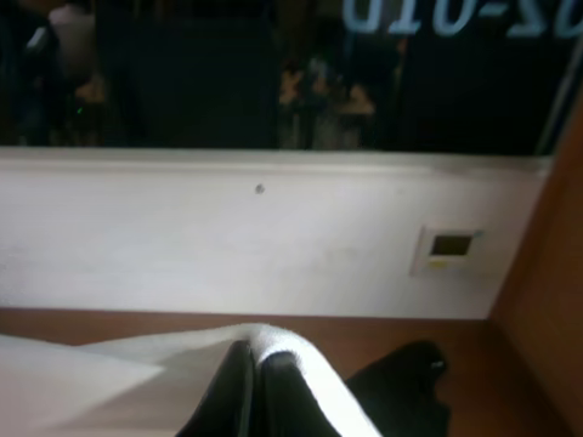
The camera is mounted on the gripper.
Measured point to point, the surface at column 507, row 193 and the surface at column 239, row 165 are 53 centimeters apart.
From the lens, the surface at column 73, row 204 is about 76 centimeters away.
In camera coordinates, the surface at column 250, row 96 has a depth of 73 centimeters.
